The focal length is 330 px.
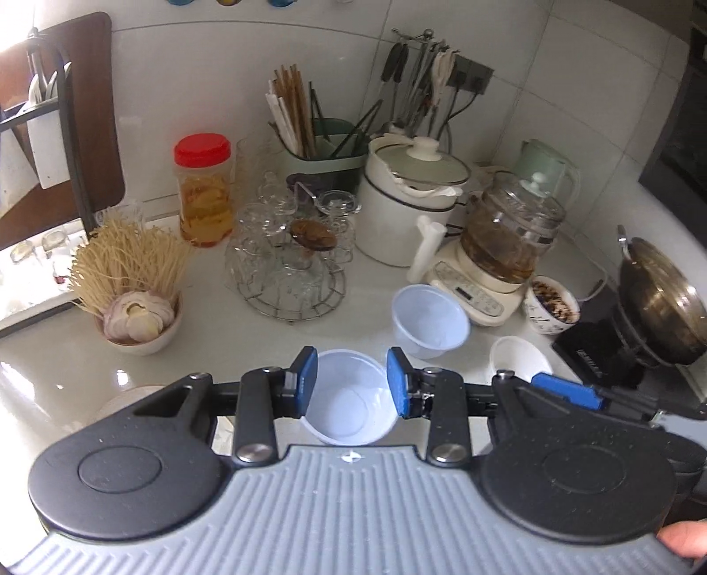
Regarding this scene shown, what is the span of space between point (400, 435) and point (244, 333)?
0.243 m

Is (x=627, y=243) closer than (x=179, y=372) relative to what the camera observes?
No

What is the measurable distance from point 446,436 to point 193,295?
46.4 centimetres

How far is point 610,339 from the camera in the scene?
0.575m

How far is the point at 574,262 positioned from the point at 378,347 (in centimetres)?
70.9

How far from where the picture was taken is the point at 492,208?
50.8cm

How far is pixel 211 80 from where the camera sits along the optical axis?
0.430 meters

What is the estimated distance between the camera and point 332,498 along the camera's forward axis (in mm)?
48

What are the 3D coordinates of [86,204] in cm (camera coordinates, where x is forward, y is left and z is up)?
(31.2, 33.8, 9.3)

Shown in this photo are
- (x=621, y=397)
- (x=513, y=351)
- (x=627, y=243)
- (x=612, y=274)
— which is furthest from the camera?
(x=612, y=274)

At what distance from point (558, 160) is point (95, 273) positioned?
38.03 inches

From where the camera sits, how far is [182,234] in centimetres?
51.9

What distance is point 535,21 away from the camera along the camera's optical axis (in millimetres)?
677

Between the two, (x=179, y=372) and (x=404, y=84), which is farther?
(x=404, y=84)

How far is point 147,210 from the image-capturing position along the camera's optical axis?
52.0 cm

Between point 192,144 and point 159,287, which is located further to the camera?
point 192,144

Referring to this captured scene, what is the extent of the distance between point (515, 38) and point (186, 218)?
0.995m

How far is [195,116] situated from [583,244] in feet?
3.628

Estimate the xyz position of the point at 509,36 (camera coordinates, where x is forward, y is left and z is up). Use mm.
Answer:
(689, -448, 692)

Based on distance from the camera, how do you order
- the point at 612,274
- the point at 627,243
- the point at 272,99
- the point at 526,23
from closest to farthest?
the point at 272,99 → the point at 627,243 → the point at 526,23 → the point at 612,274

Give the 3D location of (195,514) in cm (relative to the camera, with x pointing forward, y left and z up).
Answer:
(4.0, 2.6, -3.9)

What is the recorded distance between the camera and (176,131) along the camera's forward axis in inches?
17.85

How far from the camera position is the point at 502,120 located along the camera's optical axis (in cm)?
95.4
